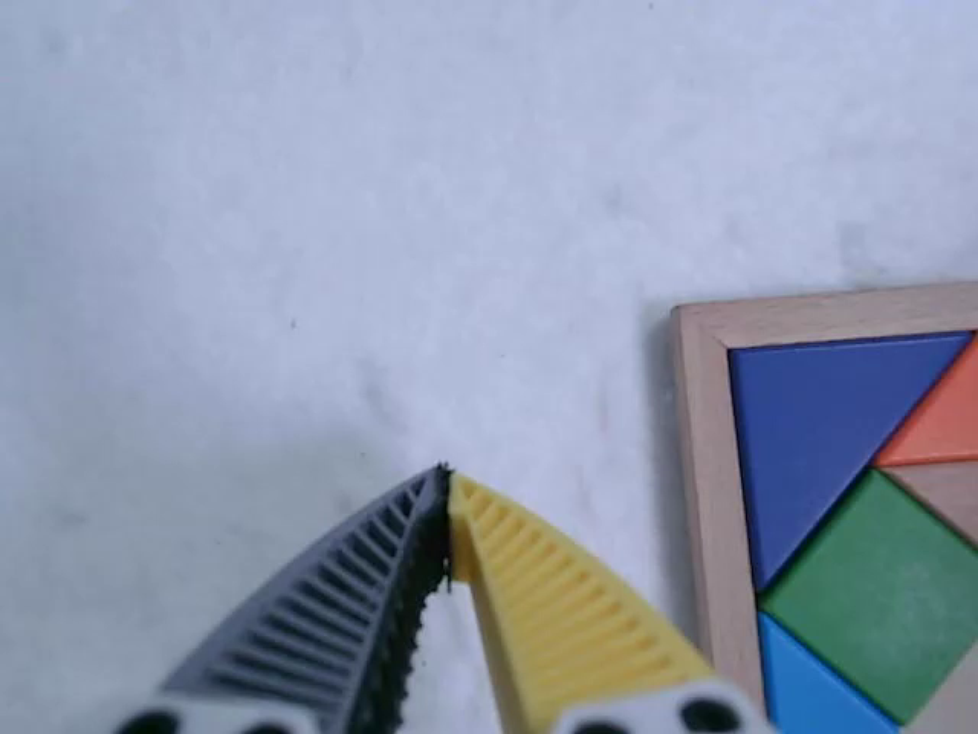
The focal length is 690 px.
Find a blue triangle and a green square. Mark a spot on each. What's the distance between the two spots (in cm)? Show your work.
Blue triangle: pixel (816, 405), depth: about 13.9 cm
Green square: pixel (877, 595), depth: about 13.5 cm
Difference across the image: about 3.8 cm
Depth difference = 13.9 - 13.5 = 0.4 cm
Total distance = sqrt(difference across the image^2 + depth difference^2) = sqrt(3.8^2 + 0.4^2) = 3.8 cm
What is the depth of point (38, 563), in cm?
15.1
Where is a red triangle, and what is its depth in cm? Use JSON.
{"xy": [939, 431], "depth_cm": 13.7}
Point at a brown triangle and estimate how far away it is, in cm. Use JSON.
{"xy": [945, 488], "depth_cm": 13.7}
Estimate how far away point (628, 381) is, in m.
0.149
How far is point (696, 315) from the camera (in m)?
0.144
